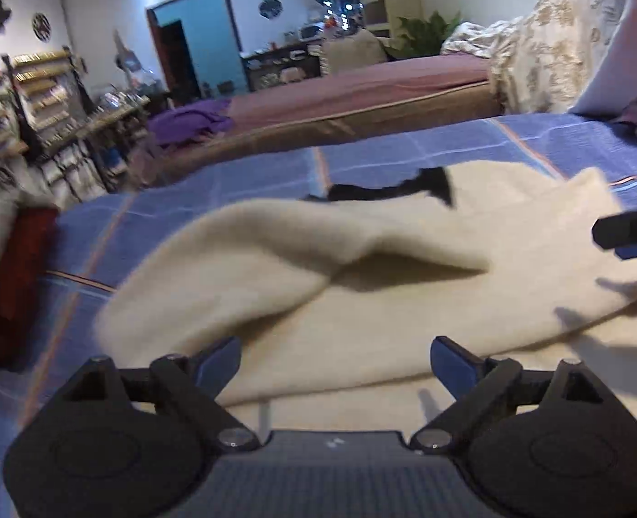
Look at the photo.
Measure the straight-line distance from the cream sweater located at 376,292 to the black neckline located at 389,189.
6.4 inches.

Measure the straight-line distance from the surface at 352,175 to the blue bedspread located at 249,182.
5.5 inches.

Measure the straight-line distance from the surface at 579,276 to the surface at 353,59.
89.7 inches.

Measure the straight-line distance from the surface at 112,17 to the surface at 345,184.
200.6 inches.

